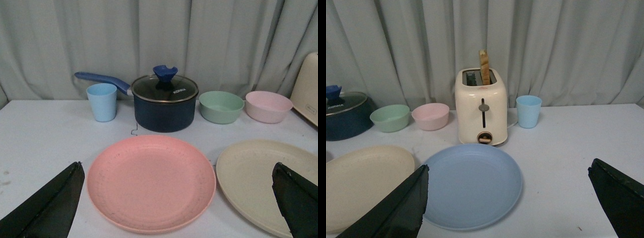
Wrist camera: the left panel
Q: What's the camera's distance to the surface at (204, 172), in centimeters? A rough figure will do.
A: 44 centimeters
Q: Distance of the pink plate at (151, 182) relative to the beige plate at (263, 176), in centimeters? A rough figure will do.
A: 21 centimeters
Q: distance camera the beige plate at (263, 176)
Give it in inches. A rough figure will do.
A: 18 inches
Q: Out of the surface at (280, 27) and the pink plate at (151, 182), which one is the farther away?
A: the surface at (280, 27)
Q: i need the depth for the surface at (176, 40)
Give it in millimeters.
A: 603 millimeters
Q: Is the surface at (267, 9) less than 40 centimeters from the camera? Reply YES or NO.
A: NO
